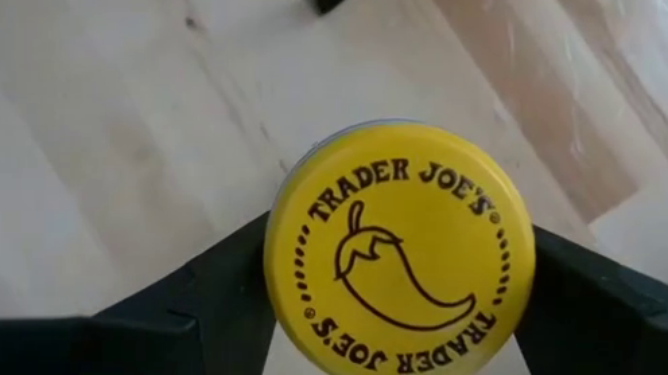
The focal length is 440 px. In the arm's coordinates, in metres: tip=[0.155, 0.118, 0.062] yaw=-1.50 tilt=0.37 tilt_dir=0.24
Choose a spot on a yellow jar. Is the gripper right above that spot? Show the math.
Yellow jar: pixel (400, 243)
Going straight down, the gripper lands at: (388, 228)
Gap right in the image ~ 0.001 m
Gap up in the image ~ 0.003 m
Image right, in the arm's axes = (cos(yaw), sin(yaw)) = (cos(-1.50), sin(-1.50)) = (0.071, -0.997)
Image up, in the arm's axes = (-sin(yaw), cos(yaw)) = (0.997, 0.071)
Move = gap right * image right + gap up * image up = 0.001 * (0.071, -0.997) + 0.003 * (0.997, 0.071) = (0.003, -0.001) m
Goal = tip + move = (0.155, 0.118) + (0.003, -0.001) = (0.158, 0.117) m
Distance to move = sqrt(0.003**2 + (-0.001)**2) = 0.003 m
Lined up (within 0.02 m)? 0.003 < 0.02, so yes
